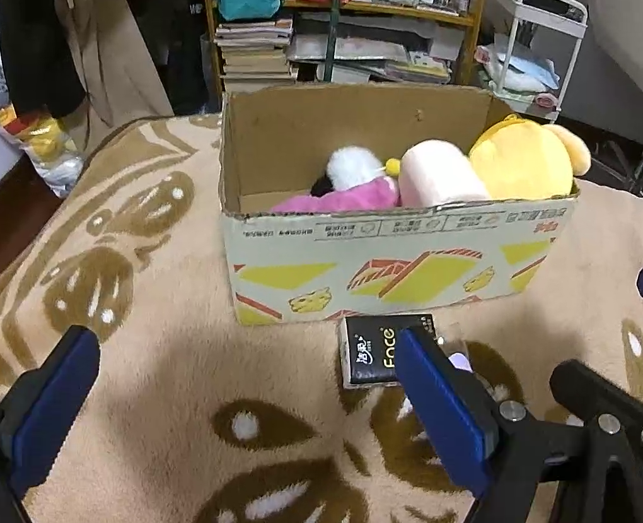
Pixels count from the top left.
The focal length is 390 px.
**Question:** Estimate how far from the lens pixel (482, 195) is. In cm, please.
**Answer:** Roughly 21.9 cm from the viewpoint.

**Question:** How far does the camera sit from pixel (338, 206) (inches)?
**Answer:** Roughly 10.1 in.

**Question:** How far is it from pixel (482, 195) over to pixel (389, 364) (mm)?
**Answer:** approx 118 mm

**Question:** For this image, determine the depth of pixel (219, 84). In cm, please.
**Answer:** Maybe 95.1 cm.

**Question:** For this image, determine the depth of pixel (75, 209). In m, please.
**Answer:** Looks like 0.362 m.

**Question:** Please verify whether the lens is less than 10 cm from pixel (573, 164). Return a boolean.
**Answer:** False

